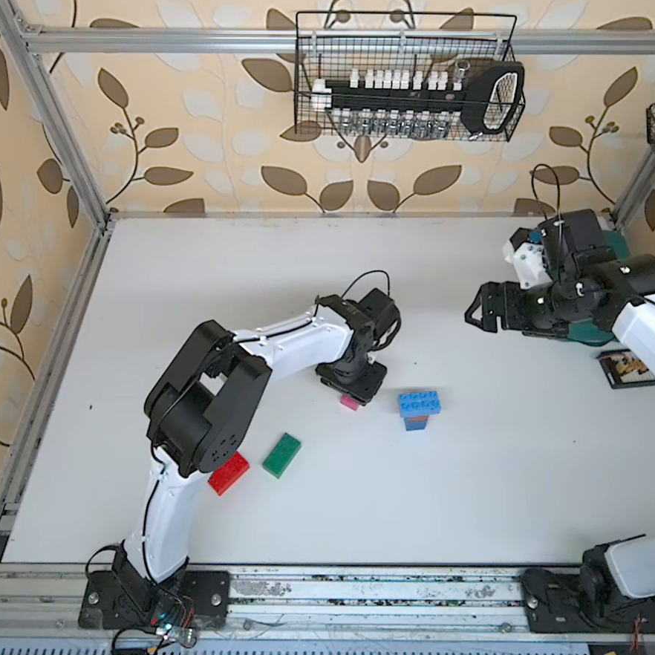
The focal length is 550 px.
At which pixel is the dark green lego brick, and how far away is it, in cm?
(284, 449), 87.8 cm
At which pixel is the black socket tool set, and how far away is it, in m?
(473, 97), 0.848 m
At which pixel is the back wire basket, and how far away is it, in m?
(329, 45), 0.926 m
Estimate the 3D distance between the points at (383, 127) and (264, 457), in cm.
57.1
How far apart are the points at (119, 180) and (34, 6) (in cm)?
37.5
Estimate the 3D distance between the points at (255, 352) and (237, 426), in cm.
7.5
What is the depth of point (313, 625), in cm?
74.2
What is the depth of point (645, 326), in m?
0.52
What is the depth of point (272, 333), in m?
0.61
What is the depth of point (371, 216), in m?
1.26
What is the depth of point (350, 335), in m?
0.69
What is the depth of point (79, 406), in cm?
95.4
